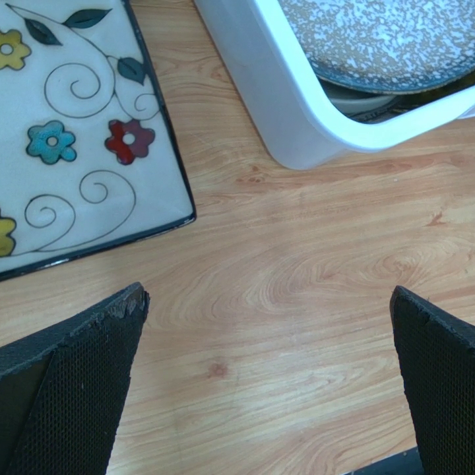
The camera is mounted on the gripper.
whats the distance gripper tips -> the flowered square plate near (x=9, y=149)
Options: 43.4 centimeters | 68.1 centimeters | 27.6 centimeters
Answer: 27.6 centimeters
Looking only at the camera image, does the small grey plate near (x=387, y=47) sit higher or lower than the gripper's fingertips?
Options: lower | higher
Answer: higher
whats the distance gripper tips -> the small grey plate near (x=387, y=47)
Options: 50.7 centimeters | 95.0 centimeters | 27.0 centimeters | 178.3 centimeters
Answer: 27.0 centimeters
